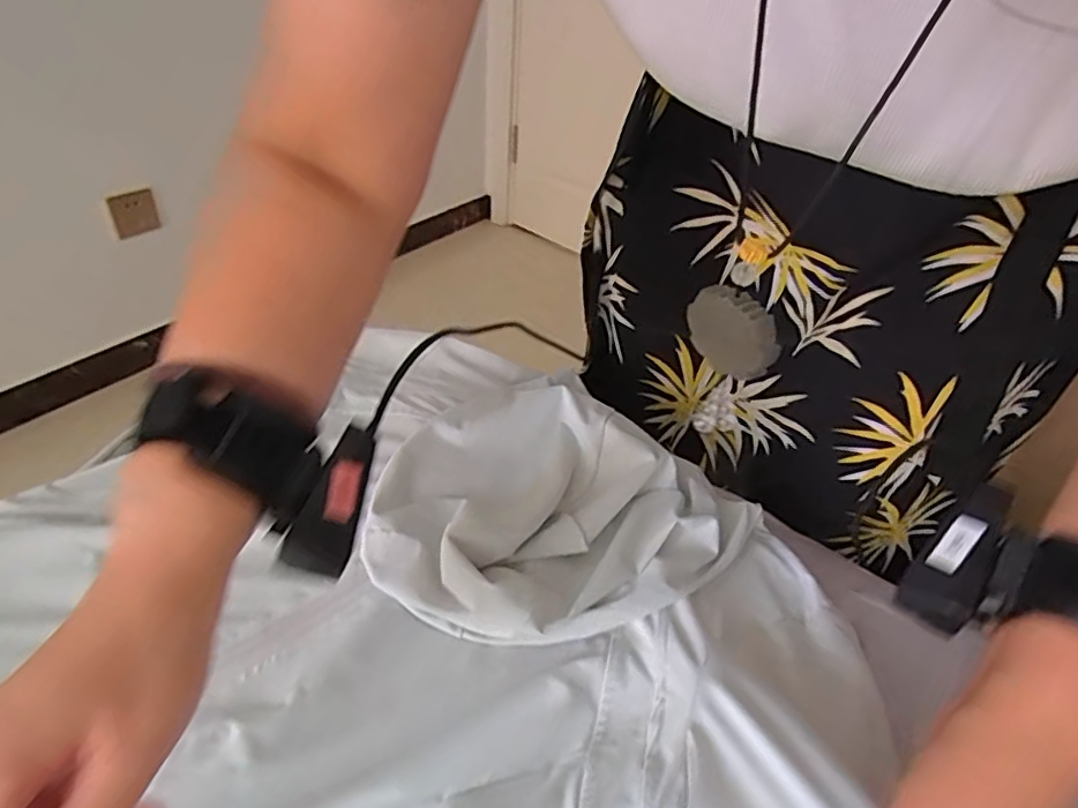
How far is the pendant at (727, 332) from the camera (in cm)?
24.4
